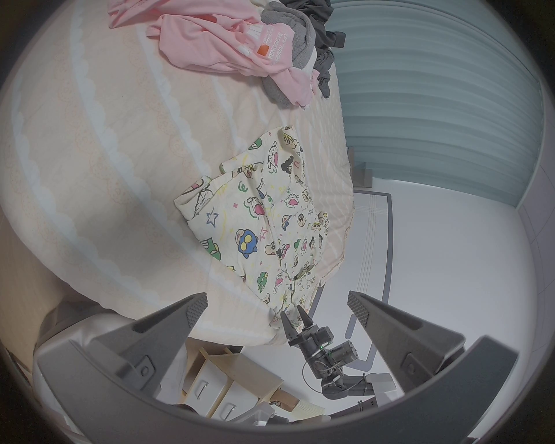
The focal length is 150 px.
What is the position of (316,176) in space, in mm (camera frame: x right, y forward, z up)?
(148, 534, 169)

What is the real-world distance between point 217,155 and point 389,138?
5.481 feet

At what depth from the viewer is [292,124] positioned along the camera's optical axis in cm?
33.1

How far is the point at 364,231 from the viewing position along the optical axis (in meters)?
1.103

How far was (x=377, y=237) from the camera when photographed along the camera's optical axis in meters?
1.038

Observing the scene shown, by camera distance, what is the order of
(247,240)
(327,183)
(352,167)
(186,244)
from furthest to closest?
(352,167), (327,183), (247,240), (186,244)

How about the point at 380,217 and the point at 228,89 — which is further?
the point at 380,217

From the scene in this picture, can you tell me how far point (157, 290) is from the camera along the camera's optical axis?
135 millimetres

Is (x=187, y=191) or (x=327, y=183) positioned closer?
(x=187, y=191)

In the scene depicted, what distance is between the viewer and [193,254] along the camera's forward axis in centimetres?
17.3

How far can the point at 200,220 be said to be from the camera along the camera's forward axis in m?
0.162

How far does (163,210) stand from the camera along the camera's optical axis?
0.447 feet

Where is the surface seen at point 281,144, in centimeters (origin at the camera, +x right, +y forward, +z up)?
(1.1, 29.8, 16.5)

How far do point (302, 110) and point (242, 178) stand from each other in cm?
31.7

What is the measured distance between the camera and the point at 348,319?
2.464 ft

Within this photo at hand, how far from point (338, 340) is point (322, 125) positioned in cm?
110.8

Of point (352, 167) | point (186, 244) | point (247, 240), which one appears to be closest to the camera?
point (186, 244)

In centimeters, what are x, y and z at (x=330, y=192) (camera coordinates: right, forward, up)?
(27.0, 71.6, 14.8)

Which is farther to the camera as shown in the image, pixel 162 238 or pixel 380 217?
pixel 380 217

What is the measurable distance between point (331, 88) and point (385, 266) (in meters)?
1.173

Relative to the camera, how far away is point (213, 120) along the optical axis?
0.540 feet

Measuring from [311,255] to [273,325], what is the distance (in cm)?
29.8

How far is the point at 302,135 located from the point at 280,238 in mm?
295
